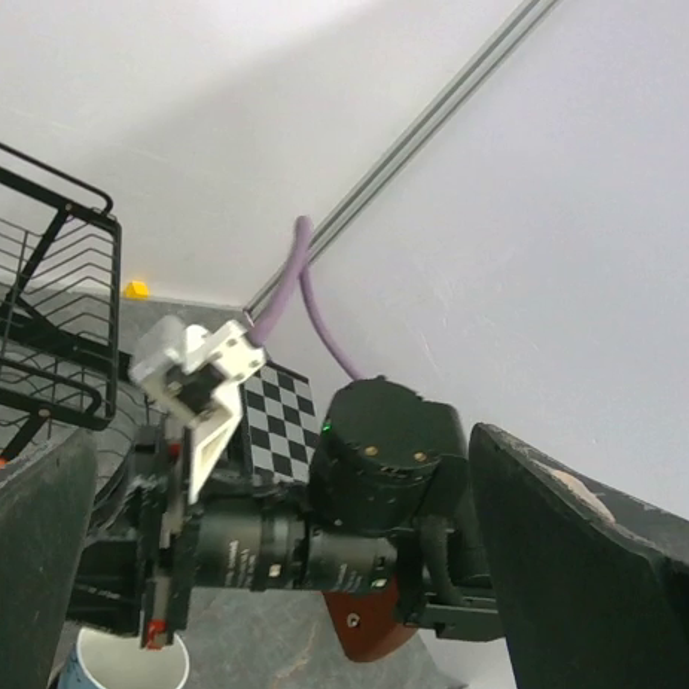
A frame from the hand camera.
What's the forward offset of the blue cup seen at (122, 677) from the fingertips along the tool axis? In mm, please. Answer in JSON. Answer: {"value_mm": 38}
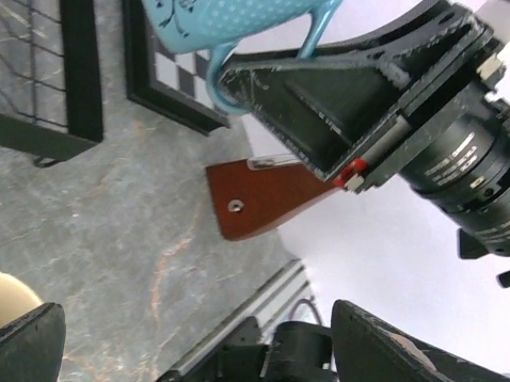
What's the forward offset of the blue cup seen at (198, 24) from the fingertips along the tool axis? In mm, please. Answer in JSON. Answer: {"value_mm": 151}
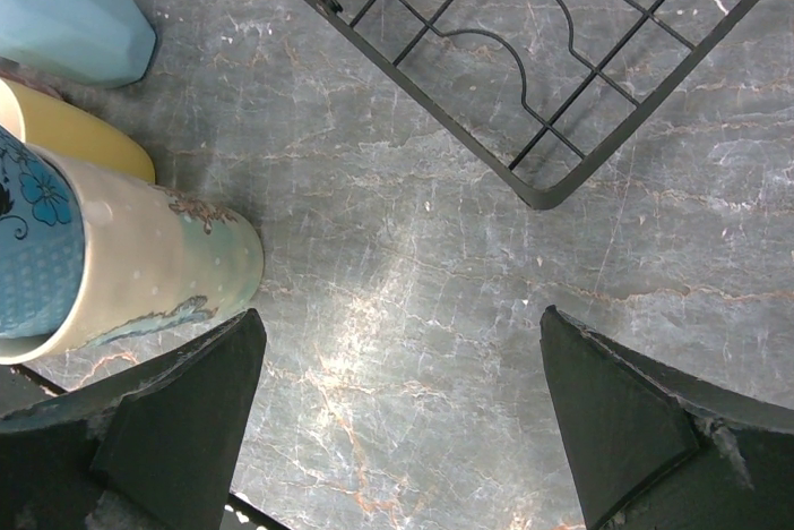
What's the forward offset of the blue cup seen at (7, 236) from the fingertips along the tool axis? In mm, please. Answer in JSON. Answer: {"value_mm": 25}
